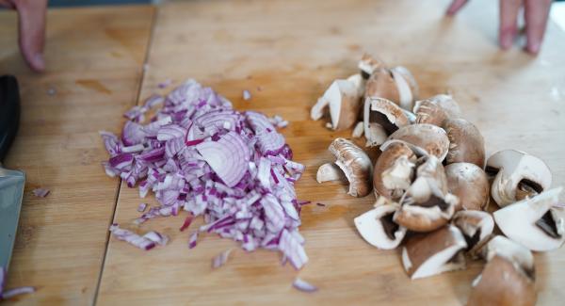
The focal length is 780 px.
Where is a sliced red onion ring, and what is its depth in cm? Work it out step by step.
Location: (226, 157)
Edge pixels: (213, 141), (242, 177)
Apparent span = √((242 − 213)² + (177 − 141)²) = 46 px
Physical span ≈ 3.5 cm
Depth = focal length × physical span ÷ apparent span = 780 × 3.5 ÷ 46 = 59.3 cm
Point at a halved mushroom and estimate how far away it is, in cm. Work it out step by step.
Location: (427, 199)
Edge pixels: (416, 231), (439, 161)
Apparent span = √((439 − 416)² + (231 − 161)²) = 74 px
Physical span ≈ 5.0 cm
Depth = focal length × physical span ÷ apparent span = 780 × 5.0 ÷ 74 = 52.7 cm
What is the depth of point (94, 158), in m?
0.647
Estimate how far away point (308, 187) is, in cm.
61.5
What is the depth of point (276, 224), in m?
0.564
